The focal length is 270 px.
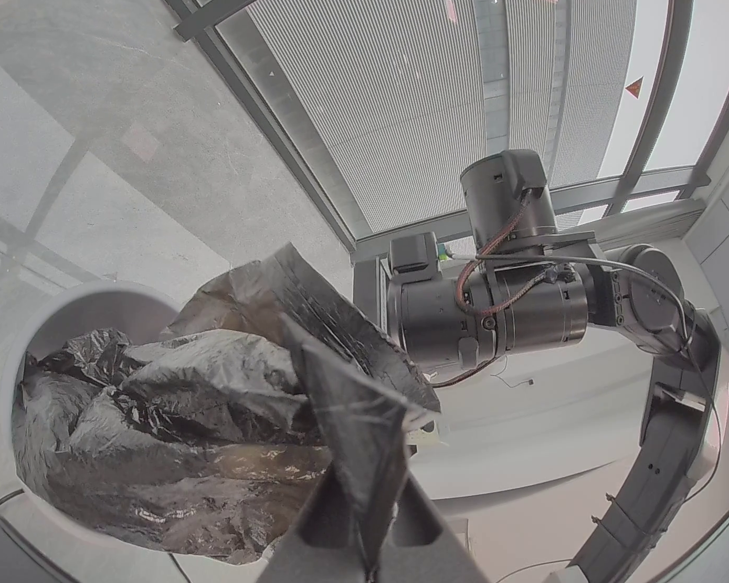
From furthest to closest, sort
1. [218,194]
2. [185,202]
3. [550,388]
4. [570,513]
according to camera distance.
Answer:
[550,388]
[570,513]
[218,194]
[185,202]

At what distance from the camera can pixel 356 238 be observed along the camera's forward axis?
179.2cm

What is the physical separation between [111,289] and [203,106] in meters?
0.793

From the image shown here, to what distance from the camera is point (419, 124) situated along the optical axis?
3.689ft

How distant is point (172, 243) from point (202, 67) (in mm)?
667

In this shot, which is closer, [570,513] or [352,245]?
[570,513]

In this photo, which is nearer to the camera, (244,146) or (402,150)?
(244,146)

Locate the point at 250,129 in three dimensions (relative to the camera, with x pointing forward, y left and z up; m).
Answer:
(0.905, 0.434, 0.619)

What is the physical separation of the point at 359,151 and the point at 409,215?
0.574 m

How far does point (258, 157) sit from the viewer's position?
0.934 metres

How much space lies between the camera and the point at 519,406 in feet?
5.655

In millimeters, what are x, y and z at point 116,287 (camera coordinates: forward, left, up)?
(179, 207, 5)

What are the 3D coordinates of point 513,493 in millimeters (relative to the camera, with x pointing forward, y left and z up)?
(916, -651, -874)

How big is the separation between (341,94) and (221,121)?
0.504 metres

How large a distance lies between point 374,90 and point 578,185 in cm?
142.9

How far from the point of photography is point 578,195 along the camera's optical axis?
56.03 inches

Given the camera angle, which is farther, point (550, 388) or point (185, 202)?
point (550, 388)

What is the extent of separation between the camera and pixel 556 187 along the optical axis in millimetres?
1470

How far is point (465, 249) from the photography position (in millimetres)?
1754

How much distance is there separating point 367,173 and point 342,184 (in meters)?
0.147

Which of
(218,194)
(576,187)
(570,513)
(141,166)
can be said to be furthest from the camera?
(576,187)

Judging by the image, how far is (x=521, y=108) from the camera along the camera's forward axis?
3.384 feet

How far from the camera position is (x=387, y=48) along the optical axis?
2.680ft
